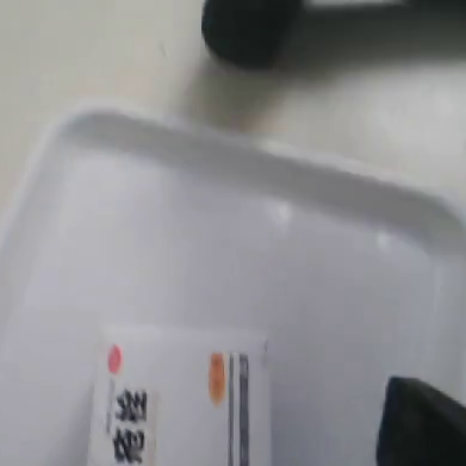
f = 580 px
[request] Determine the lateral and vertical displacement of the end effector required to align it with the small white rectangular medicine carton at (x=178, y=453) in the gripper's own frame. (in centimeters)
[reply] 0.6 centimeters right, 3.8 centimeters down
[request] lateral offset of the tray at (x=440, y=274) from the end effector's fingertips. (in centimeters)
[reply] 11.2 centimeters right
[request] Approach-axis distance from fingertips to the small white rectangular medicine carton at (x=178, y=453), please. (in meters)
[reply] 0.036 meters
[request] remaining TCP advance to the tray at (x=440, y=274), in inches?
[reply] 4.6 inches
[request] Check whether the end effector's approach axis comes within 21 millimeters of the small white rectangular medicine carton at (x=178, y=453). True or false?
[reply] false
